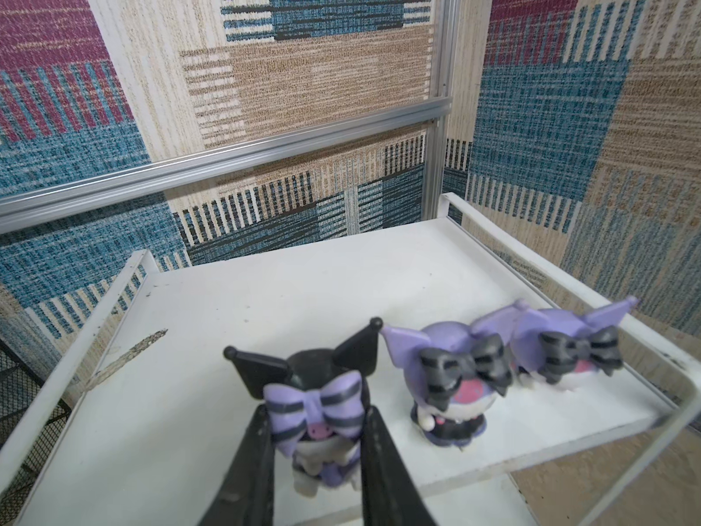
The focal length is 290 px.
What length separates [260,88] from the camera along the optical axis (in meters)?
0.430

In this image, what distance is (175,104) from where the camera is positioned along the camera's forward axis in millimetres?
374

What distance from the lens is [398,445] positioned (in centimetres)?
13.5

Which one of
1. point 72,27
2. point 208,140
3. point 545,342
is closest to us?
point 545,342

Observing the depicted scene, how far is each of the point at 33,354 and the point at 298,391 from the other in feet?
1.805

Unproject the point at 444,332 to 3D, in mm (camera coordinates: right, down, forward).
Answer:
(36, 25, 119)

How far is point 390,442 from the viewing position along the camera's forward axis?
0.078 m

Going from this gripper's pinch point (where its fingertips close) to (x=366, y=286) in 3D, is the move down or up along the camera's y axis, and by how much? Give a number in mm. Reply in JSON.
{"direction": "up", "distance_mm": 32}

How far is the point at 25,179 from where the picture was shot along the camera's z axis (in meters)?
0.317

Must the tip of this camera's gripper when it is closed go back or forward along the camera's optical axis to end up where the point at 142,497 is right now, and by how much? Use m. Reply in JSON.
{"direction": "forward", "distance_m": 0.026}

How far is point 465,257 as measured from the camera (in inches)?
9.72

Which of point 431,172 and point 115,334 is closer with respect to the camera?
point 115,334

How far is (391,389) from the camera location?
0.515 ft

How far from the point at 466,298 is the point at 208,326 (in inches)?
7.02

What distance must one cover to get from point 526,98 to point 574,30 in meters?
0.096

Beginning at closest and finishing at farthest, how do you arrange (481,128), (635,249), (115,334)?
(115,334)
(635,249)
(481,128)

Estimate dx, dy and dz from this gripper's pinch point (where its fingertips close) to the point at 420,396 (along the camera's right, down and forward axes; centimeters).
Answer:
(3.4, 0.0, 2.1)

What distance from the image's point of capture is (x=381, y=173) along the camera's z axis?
0.652m

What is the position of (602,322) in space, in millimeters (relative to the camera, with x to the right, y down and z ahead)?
(107, 24, 135)

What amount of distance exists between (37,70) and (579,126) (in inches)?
28.14

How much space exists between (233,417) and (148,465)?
0.039 meters

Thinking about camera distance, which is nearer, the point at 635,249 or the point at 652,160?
the point at 652,160

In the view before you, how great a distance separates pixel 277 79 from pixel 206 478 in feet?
1.554

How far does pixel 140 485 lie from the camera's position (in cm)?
12.4

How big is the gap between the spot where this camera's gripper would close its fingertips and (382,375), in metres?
0.074

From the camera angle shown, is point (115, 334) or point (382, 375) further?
point (115, 334)

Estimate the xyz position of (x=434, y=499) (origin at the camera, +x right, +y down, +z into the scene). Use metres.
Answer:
(0.071, 0.191, 0.267)
